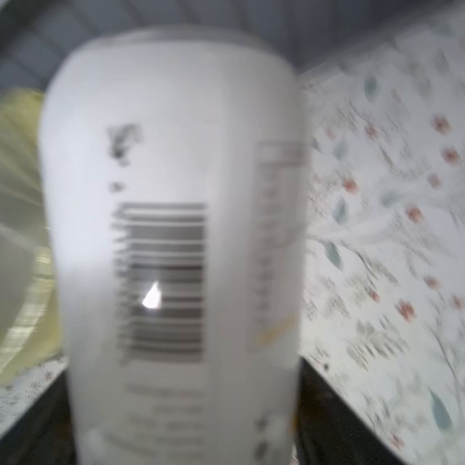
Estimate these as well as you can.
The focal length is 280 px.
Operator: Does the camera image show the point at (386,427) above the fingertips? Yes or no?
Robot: no
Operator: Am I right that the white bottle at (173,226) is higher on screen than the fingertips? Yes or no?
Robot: yes
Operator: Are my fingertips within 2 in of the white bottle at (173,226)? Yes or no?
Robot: no
